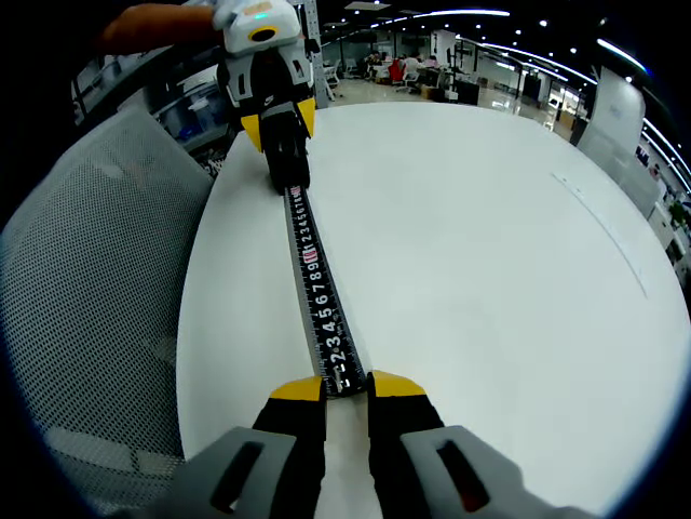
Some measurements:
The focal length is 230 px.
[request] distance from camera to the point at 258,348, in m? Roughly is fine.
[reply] 0.14 m
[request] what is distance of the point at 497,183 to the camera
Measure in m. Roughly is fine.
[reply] 0.24 m
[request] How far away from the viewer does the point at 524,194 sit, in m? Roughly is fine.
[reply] 0.23 m
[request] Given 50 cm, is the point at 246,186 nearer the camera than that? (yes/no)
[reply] yes
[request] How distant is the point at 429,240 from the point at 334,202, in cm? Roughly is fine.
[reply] 10 cm
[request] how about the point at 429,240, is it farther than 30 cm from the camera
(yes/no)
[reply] no
